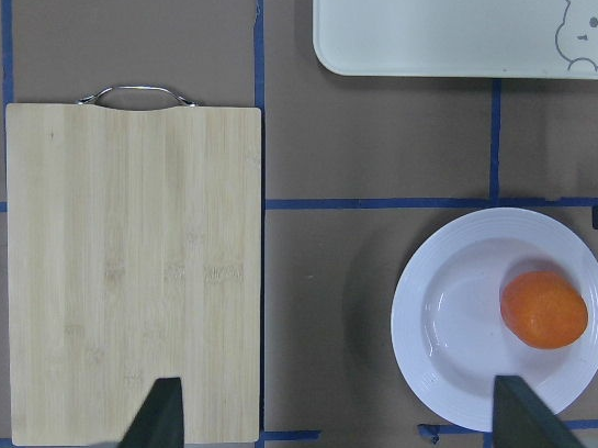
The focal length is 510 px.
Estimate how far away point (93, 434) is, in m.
0.50
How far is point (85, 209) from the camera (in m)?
0.49
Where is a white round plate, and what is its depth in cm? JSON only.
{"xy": [452, 342], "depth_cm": 52.4}
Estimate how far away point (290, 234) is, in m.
0.52
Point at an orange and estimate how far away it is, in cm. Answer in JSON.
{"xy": [543, 309], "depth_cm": 46.4}
